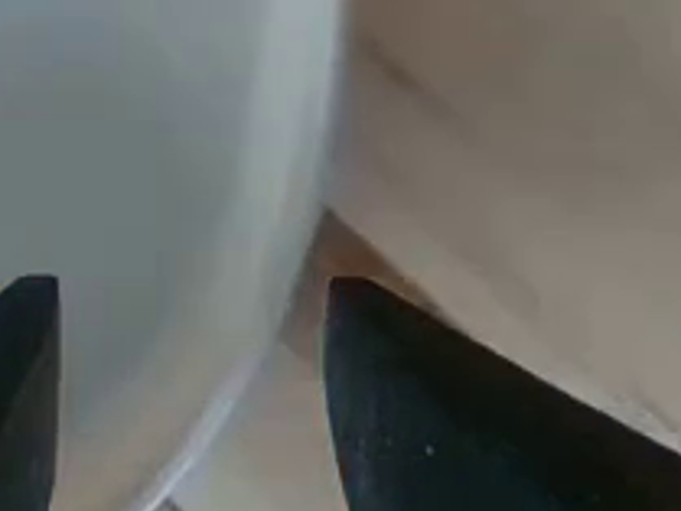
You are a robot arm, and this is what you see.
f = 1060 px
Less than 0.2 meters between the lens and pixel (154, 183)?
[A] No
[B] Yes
B
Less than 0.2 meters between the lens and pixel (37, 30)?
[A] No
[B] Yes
B
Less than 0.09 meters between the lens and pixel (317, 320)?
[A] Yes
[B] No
B
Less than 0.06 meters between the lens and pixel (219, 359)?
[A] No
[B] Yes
A
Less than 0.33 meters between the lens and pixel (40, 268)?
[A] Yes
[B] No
A
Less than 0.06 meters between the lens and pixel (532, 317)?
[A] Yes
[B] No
B
